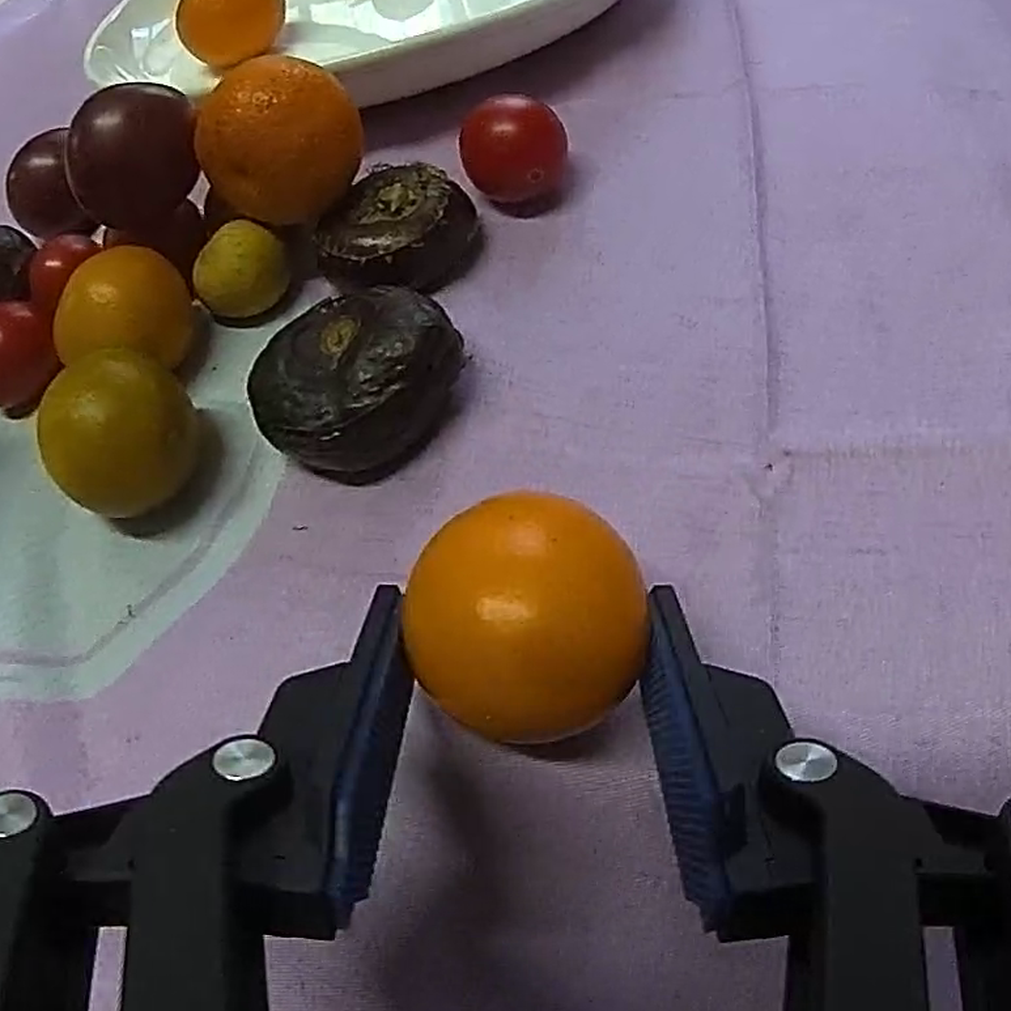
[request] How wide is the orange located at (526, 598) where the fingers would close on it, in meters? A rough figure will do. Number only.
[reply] 0.03
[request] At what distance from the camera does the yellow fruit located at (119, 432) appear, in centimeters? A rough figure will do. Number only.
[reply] 15
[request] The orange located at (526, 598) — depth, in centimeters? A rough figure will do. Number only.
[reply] 10
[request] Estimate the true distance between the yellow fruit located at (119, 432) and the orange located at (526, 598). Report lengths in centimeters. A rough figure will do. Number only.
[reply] 10
